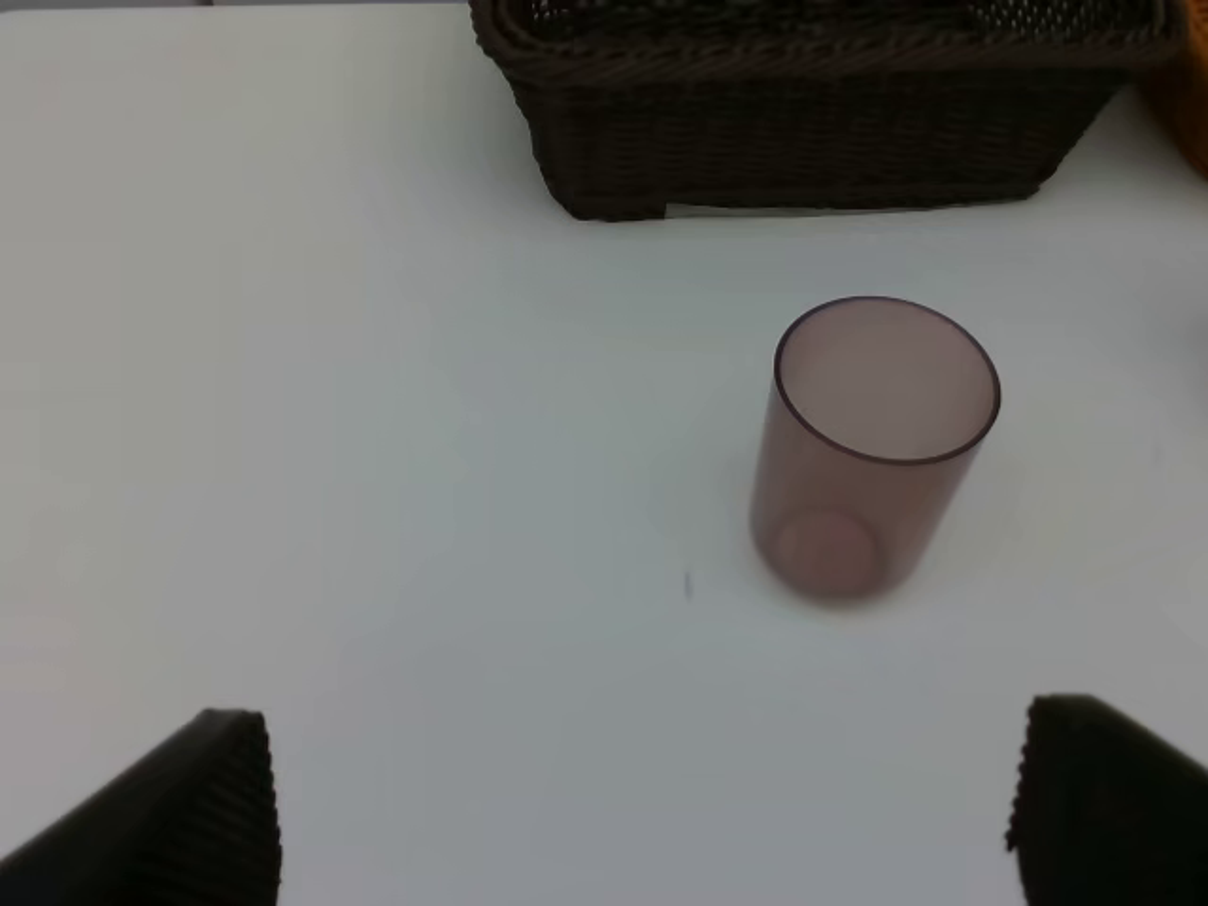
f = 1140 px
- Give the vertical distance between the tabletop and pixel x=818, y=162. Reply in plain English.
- It's 0.033 meters up.
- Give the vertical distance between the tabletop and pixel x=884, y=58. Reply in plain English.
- It's 0.094 meters up.
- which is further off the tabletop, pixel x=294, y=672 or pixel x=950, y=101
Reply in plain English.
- Pixel x=950, y=101 is higher.
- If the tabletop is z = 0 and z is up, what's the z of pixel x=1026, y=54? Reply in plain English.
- It's 0.095 meters up.
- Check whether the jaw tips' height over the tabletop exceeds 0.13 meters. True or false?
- True
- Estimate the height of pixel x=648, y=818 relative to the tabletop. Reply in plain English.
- It's 0.000 meters up.
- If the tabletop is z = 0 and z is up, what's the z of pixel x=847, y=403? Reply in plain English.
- It's 0.054 meters up.
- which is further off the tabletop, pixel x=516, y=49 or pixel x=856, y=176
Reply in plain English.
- Pixel x=516, y=49 is higher.
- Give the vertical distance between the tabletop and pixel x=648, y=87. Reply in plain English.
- Its height is 0.080 meters.
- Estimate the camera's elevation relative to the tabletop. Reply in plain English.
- The camera is at 0.354 meters.
